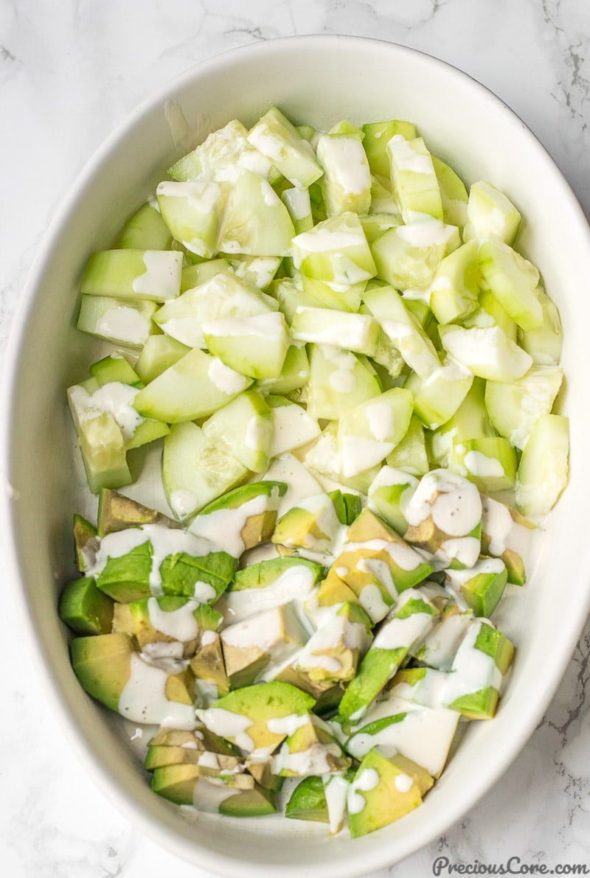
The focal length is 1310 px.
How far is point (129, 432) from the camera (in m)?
0.438
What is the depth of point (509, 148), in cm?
43.7
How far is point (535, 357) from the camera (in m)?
0.442
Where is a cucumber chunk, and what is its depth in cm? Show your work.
Location: (543, 467)
Edge pixels: (530, 517), (557, 414)
Size in the image = √((557 − 530)² + (517 − 414)²) = 106 px
True size ≈ 3.5 cm
Depth = focal length × true size / size in the image = 1310 × 3.5 / 106 = 43.3 cm
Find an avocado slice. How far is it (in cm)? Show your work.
Location: (387, 652)
Edge pixels: (345, 718), (424, 596)
Size in the image = √((424 − 345)² + (718 − 596)²) = 145 px
True size ≈ 4.6 cm
Depth = focal length × true size / size in the image = 1310 × 4.6 / 145 = 41.6 cm
